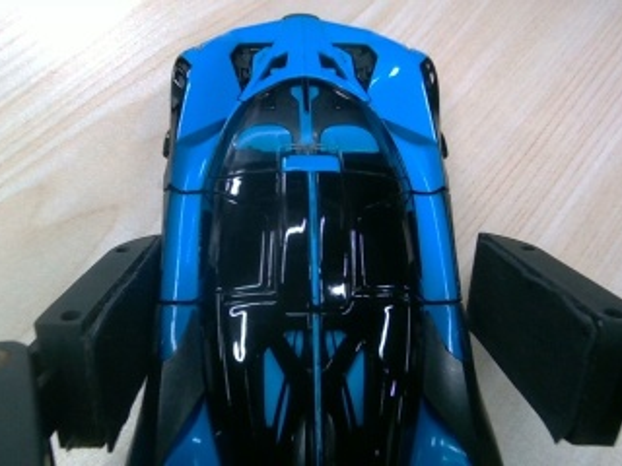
What's the range from the camera to the surface at (387, 321)? Reply in plain English. -> In this image, the depth of the surface at (387, 321) is roughly 3 inches.
Compute the depth of the surface at (523, 416) in camera coordinates. Reply in plain English. -> By my estimate, the surface at (523, 416) is 4 inches from the camera.
Guess how far the surface at (214, 206) is from the lens. Reply in plain English. -> By my estimate, the surface at (214, 206) is 3 inches from the camera.
From where this photo was taken, how far away is the surface at (381, 131)? Reply in plain English. -> The range from the camera to the surface at (381, 131) is 4 inches.
how far is it the surface at (251, 296) to the surface at (103, 350)
Reply in plain English. -> The surface at (251, 296) and the surface at (103, 350) sit about 1 inch from each other.
What is the depth value of the surface at (187, 134)? Reply in plain English. -> The camera is separated from the surface at (187, 134) by 4 inches.
Distance of the surface at (381, 131) relative to the surface at (523, 416)? Reply in plain English. -> Straight-line distance, the surface at (523, 416) to the surface at (381, 131): 3 inches.
Please tell me the depth of the surface at (251, 296) as seen from the camera. Reply in plain English. -> The distance between the lens and the surface at (251, 296) is 3 inches.
